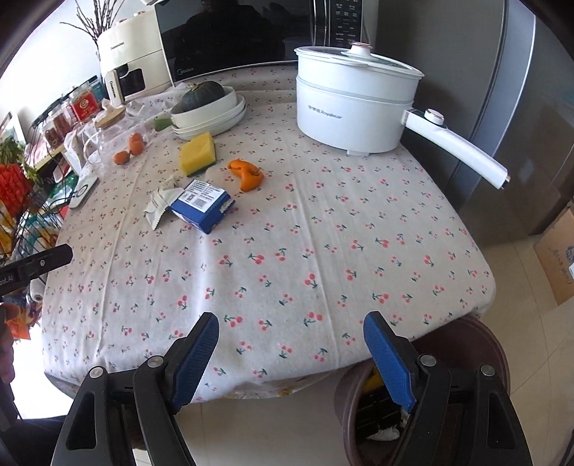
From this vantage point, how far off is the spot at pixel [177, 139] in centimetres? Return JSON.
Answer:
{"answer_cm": 45.4}
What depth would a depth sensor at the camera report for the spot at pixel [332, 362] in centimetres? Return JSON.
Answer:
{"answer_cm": 18.4}
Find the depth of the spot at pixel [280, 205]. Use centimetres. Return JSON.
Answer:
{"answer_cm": 30.5}
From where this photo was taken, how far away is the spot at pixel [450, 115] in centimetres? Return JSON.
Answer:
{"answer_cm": 36.3}
